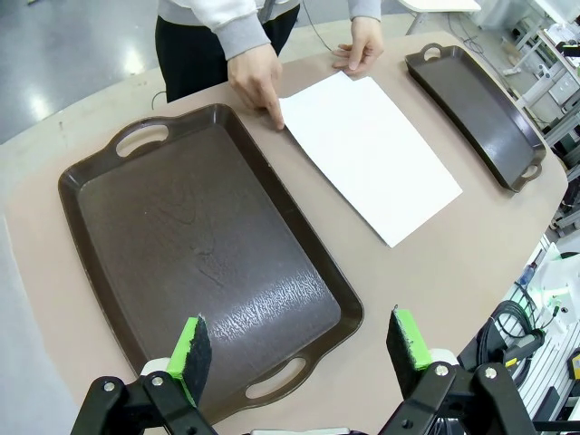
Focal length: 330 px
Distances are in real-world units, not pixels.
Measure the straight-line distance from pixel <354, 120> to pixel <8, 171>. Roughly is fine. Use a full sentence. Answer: distance from pixel <354, 120> to pixel <8, 171> is roughly 1643 mm
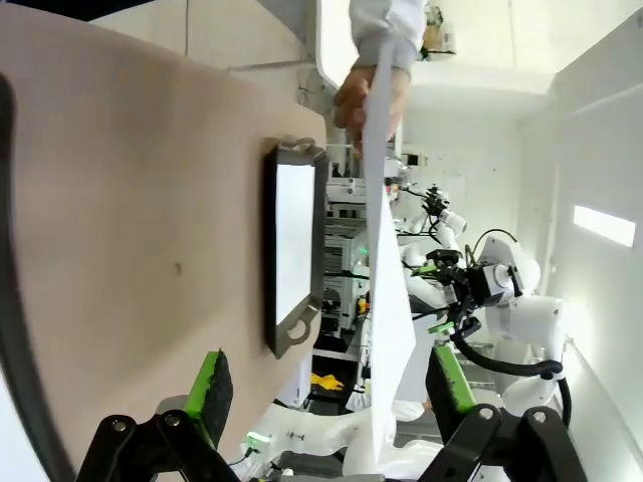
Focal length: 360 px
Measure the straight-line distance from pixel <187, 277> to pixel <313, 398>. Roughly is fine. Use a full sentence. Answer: distance from pixel <187, 277> to pixel <313, 398> is roughly 3134 mm
